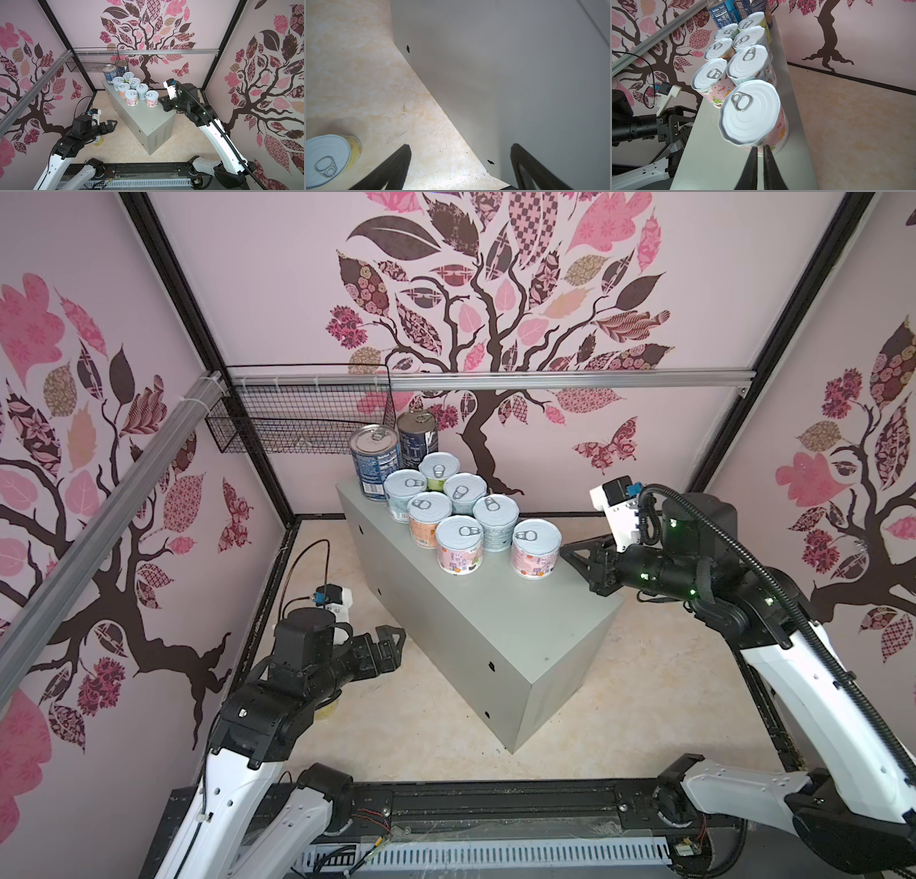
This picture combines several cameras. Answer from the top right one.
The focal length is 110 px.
Q: Please report the distance between the lens and pixel x=659, y=17. Report lengths in metres. Answer in JSON.
A: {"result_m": 0.499}
Q: Please report the distance between the lens and the pink-labelled can at x=751, y=121. Report lengths in metres. Answer in JSON.
A: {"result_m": 0.108}
Q: Please report the distance between the lens and pixel x=799, y=41. Report lengths in metres. Answer in JSON.
A: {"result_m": 0.611}
Q: Please report the distance between the lens and pixel x=874, y=66. Report lengths in metres. Answer in JSON.
A: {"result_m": 0.469}
Q: Please report the distance between the lens and pixel x=694, y=140. Report lengths in metres. Answer in JSON.
A: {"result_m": 0.194}
Q: Please report the distance between the lens and pixel x=883, y=24. Report lengths in metres. Answer in JSON.
A: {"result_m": 0.372}
Q: Checking: how far is the pink-labelled can at x=751, y=121 from pixel x=874, y=66, in metres? Answer in JSON.
A: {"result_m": 0.641}
